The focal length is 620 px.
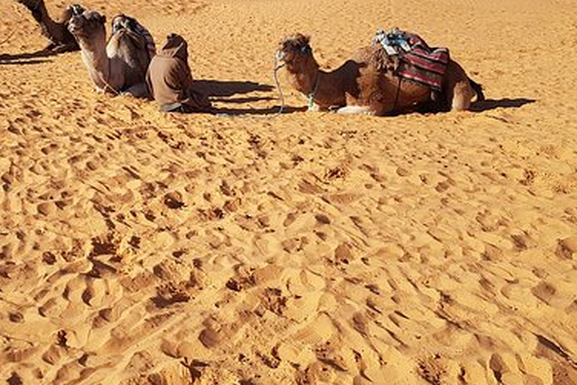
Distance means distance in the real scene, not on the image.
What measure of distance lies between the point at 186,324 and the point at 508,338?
1.73m

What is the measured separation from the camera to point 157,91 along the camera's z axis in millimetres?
8298

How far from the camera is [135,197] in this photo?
5279 mm

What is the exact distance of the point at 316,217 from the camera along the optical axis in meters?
5.02

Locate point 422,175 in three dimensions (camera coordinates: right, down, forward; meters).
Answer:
(1.21, -0.17, 5.95)

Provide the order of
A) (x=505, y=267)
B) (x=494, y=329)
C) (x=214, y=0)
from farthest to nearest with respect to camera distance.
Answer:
(x=214, y=0), (x=505, y=267), (x=494, y=329)

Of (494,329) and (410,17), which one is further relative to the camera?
(410,17)

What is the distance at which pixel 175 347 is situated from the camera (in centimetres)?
337

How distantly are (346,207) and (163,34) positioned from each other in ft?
41.5

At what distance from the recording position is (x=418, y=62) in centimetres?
819

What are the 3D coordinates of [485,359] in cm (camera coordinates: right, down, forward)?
(97, 82, 340)

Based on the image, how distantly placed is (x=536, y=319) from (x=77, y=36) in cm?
678

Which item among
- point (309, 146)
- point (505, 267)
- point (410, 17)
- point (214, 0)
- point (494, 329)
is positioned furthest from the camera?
point (214, 0)

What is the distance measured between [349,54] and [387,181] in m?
7.92

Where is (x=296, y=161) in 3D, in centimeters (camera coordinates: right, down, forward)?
(7, -31, 630)

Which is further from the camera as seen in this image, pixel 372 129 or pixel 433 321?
pixel 372 129

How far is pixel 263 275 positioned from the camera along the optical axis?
414 cm

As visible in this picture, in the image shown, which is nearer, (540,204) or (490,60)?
(540,204)

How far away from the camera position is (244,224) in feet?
16.0

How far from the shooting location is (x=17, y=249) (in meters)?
4.27

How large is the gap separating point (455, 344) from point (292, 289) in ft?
3.23

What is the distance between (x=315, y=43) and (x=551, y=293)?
1115cm

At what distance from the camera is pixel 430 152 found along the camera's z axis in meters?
6.68
